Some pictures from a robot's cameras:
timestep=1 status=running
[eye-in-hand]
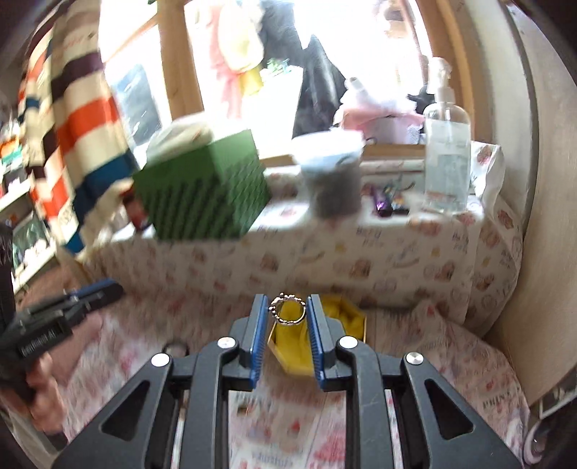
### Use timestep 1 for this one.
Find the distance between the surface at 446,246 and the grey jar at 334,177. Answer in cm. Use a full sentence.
The direct distance between the surface at 446,246 and the grey jar at 334,177 works out to 17.3 centimeters.

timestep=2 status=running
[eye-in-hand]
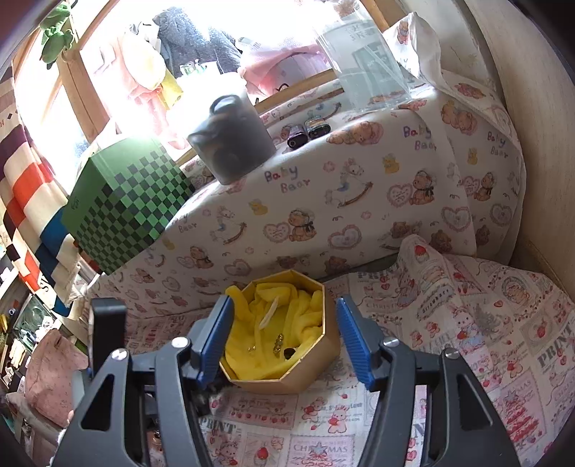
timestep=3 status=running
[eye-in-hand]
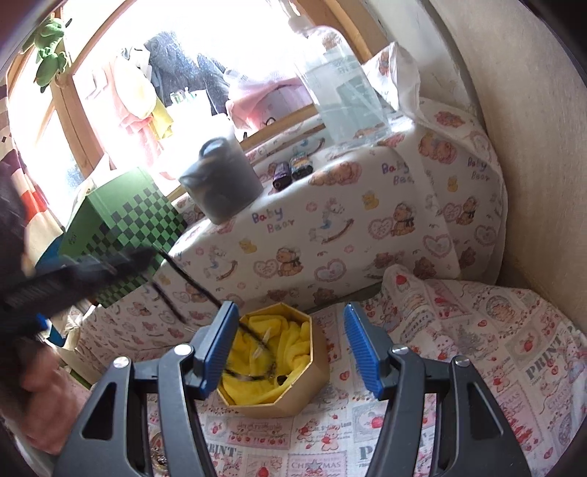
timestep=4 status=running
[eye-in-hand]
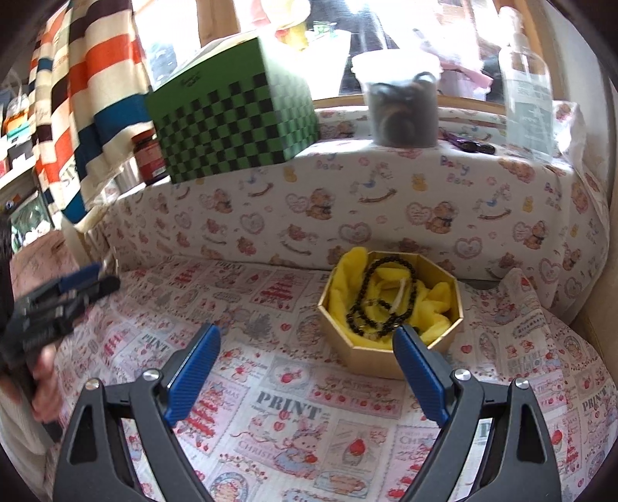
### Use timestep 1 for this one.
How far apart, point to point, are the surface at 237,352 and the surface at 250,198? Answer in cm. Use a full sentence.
Going straight from the surface at 237,352 to the surface at 250,198 covers 25.7 centimeters.

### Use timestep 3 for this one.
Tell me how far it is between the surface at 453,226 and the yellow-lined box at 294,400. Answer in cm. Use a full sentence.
From the surface at 453,226 to the yellow-lined box at 294,400 it is 24.7 centimeters.

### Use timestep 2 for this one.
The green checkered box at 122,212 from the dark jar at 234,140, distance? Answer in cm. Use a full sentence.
The Euclidean distance from the green checkered box at 122,212 to the dark jar at 234,140 measures 14.7 centimeters.

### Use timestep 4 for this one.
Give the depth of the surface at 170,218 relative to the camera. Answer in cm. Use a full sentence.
The distance between the lens and the surface at 170,218 is 33.7 centimeters.

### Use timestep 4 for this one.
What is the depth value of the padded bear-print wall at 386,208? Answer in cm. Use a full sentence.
Looking through the camera, the padded bear-print wall at 386,208 is about 22.7 centimeters away.

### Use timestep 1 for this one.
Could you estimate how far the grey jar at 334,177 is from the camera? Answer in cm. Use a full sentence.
The camera sees the grey jar at 334,177 at a depth of 25.0 centimeters.

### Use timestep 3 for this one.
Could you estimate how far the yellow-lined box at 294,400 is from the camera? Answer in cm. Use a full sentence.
By my estimate, the yellow-lined box at 294,400 is 15.7 centimeters from the camera.

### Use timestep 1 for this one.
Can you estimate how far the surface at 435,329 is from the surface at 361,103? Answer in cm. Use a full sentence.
The direct distance between the surface at 361,103 and the surface at 435,329 works out to 38.9 centimeters.

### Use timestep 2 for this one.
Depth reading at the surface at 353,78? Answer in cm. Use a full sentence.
Looking through the camera, the surface at 353,78 is about 17.1 centimeters away.

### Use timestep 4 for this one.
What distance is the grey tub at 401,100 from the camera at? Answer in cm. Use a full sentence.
The grey tub at 401,100 sits 17.4 centimeters from the camera.

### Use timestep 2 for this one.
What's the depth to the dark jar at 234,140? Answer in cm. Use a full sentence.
The distance from the camera to the dark jar at 234,140 is 19.4 centimeters.

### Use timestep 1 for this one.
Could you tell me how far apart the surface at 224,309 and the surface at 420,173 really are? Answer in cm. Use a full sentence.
The distance of the surface at 224,309 from the surface at 420,173 is about 40.9 centimeters.

